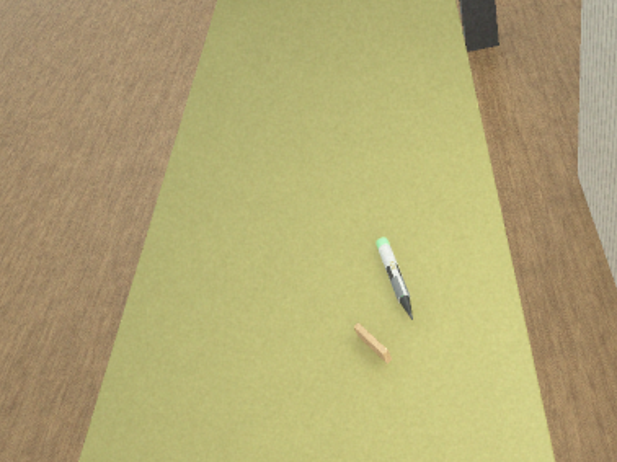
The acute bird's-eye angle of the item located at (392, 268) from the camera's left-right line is 78°.
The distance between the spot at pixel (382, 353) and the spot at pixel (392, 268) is 13.9 cm.
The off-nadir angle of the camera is 44°.
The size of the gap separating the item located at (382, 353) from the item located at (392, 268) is 5.6 cm.
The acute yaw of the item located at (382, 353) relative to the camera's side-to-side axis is 53°.
